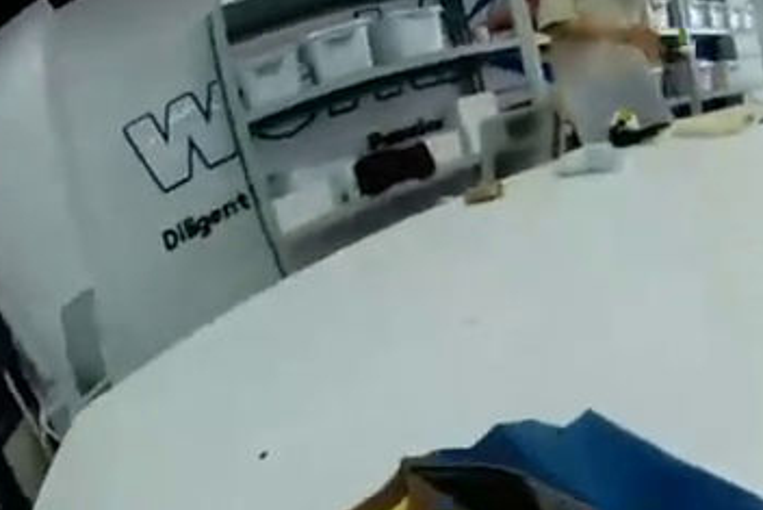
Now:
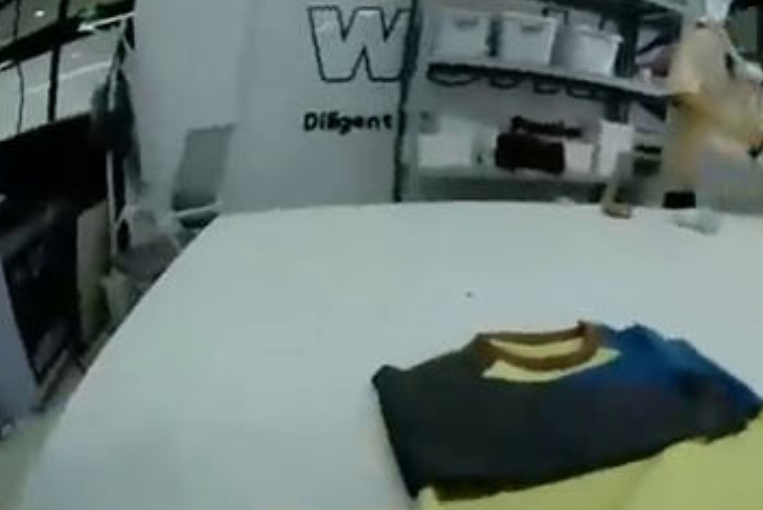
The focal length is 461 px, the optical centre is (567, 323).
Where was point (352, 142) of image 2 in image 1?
[217, 239]
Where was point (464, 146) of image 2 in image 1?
[323, 192]
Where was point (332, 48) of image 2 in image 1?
[160, 156]
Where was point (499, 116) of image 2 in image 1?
[352, 142]
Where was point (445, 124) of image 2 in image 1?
[298, 178]
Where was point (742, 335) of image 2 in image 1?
[698, 336]
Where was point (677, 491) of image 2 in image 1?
out of view
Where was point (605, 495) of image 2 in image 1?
out of view
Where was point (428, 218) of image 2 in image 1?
[256, 316]
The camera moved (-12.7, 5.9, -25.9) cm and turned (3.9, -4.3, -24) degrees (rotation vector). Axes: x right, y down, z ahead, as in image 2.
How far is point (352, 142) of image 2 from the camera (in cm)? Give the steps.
Match in image 1: (217, 239)
Lens distortion: too large to triangulate
Depth by eye ~ 226.4 cm
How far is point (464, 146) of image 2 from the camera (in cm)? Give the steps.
Match in image 1: (323, 192)
Lens distortion: too large to triangulate
Depth by eye ~ 204.4 cm
